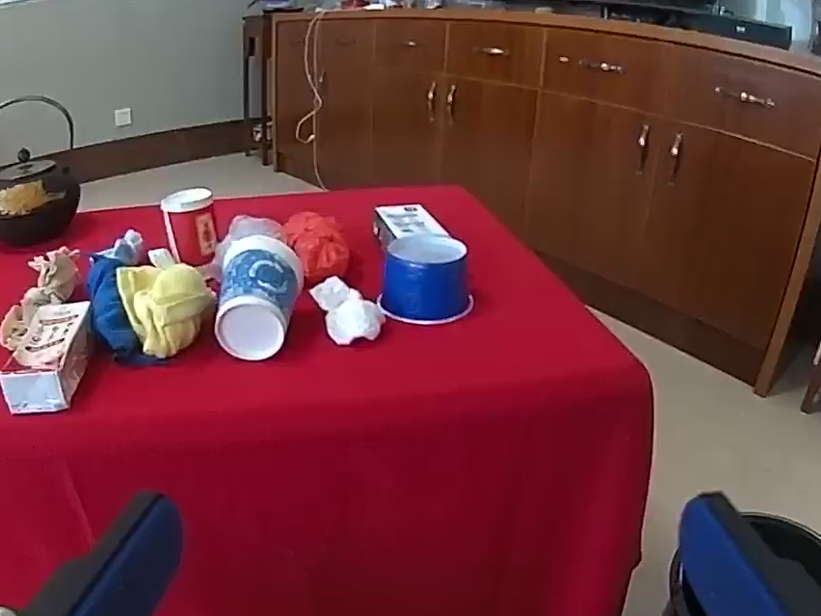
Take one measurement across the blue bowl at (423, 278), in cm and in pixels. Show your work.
Actual size: about 6.9 cm
Edges: (384, 278), (466, 278)
Apparent size = 466 - 384 = 82 px
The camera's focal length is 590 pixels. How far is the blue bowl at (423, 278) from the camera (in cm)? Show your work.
Depth = focal length * actual size / apparent size = 590 * 6.9 / 82 = 49.6 cm
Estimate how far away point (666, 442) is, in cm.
106.2
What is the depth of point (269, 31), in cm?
239.0
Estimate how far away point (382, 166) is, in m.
2.032
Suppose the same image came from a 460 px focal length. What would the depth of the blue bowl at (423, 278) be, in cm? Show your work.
Depth = focal length * actual size / apparent size = 460 * 6.9 / 82 = 38.7 cm
